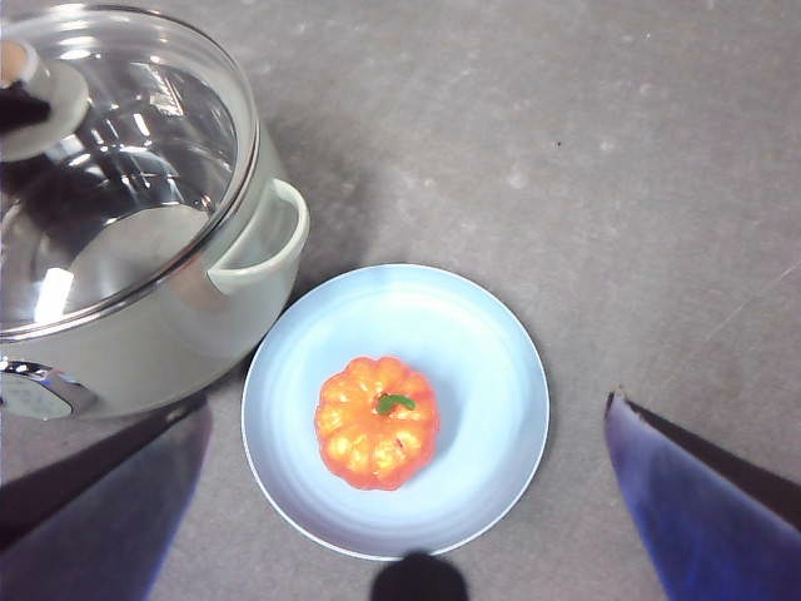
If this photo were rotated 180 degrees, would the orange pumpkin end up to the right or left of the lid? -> Left
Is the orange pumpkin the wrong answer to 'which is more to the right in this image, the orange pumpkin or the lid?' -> No
